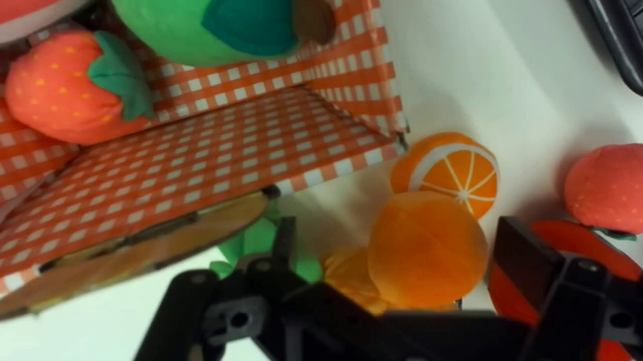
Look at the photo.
[INFO] the spot at pixel (x=26, y=114) distance from lens: 17.1 centimetres
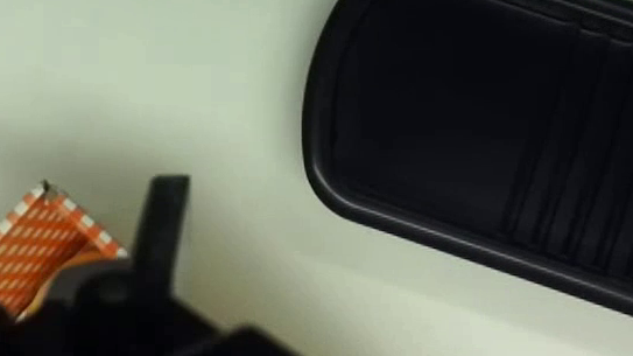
[INFO] the black baking tray at pixel (x=458, y=104) distance from lens: 47.3 centimetres
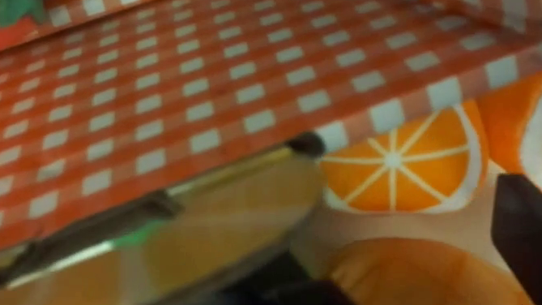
[INFO] the spot at pixel (x=537, y=249) distance from lens: 14.1 centimetres
